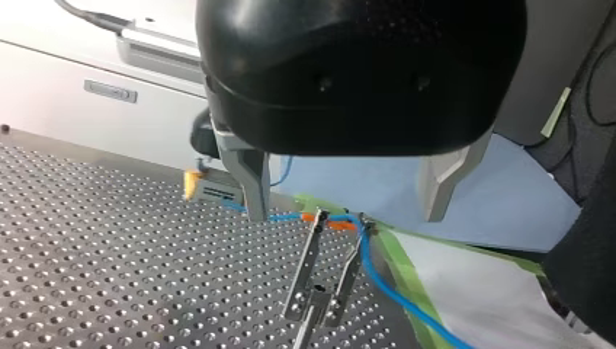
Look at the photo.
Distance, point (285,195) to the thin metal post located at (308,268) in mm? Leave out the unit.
475
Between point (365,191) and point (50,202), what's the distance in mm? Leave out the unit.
498
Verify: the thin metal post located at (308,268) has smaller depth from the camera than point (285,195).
Yes
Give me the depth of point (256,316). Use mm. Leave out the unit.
396
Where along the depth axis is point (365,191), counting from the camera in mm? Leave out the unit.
798
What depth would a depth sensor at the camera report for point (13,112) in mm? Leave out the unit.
1020
